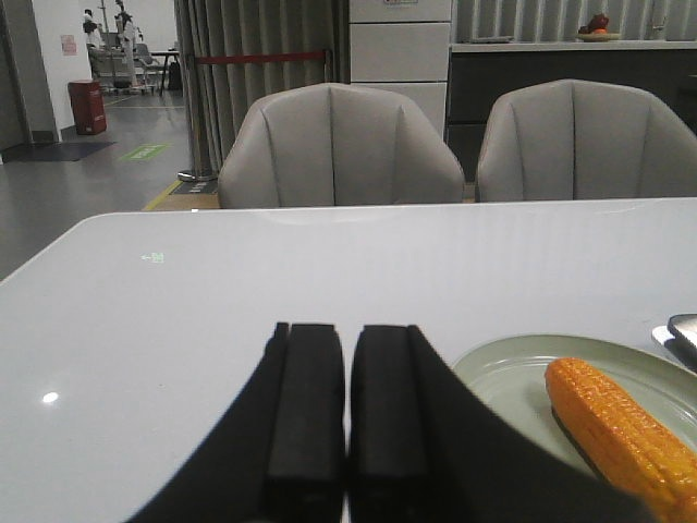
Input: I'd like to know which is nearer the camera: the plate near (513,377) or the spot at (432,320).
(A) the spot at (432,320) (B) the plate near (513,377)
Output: B
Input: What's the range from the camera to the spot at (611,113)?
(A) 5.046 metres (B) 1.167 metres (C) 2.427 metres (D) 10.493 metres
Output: B
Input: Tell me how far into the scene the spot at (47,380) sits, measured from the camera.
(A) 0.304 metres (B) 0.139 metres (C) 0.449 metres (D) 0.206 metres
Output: C
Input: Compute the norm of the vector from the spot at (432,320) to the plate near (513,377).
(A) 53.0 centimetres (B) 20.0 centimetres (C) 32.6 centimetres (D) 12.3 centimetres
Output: D
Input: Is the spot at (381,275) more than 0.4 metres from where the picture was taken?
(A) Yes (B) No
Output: A
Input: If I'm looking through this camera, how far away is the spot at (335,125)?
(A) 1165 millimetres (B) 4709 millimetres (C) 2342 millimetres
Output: A
